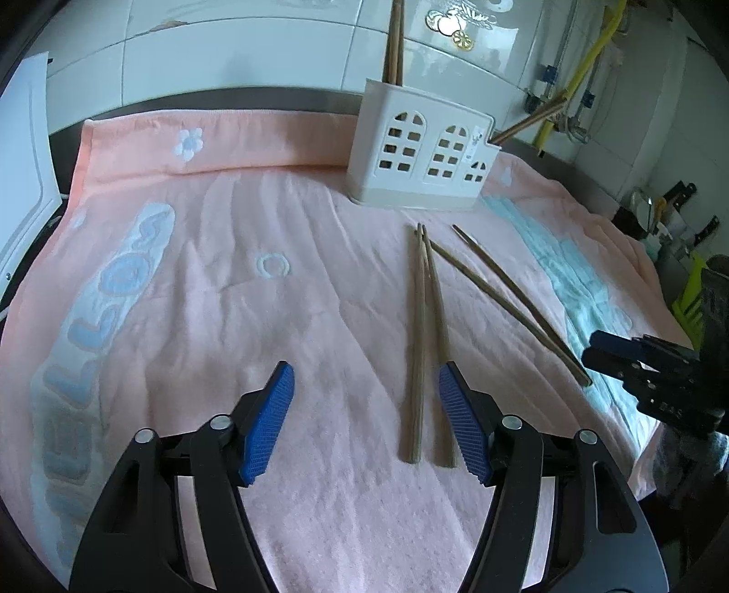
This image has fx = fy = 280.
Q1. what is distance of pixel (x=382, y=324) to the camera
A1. 19.4 cm

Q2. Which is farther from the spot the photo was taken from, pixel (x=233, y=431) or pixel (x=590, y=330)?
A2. Pixel (x=590, y=330)

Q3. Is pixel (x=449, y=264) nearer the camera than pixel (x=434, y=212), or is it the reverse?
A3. Pixel (x=449, y=264)

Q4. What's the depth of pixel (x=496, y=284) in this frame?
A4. 26.0 cm

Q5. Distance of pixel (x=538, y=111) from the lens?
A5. 24.9 cm

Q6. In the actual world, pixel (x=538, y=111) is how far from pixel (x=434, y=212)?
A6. 20.3 cm

